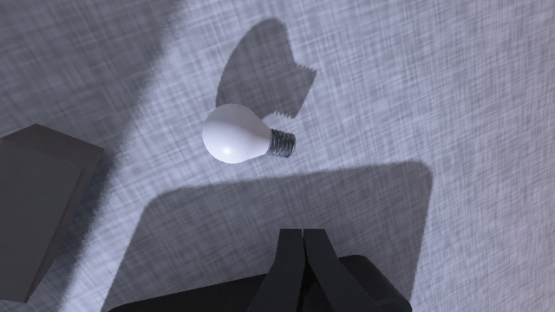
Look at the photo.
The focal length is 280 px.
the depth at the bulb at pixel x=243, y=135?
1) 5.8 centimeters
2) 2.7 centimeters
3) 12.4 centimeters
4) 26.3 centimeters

3) 12.4 centimeters

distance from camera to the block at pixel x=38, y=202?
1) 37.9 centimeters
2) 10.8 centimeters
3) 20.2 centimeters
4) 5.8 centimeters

2) 10.8 centimeters

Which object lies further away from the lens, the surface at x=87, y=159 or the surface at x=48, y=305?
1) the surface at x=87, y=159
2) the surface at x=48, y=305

2) the surface at x=48, y=305

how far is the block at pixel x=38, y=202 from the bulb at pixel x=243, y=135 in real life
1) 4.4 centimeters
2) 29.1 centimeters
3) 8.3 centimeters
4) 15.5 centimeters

3) 8.3 centimeters

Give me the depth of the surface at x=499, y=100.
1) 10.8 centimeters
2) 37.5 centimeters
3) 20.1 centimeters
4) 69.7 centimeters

3) 20.1 centimeters

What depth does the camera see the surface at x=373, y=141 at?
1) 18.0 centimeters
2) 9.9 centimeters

1) 18.0 centimeters

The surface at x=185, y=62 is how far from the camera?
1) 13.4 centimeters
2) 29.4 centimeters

1) 13.4 centimeters

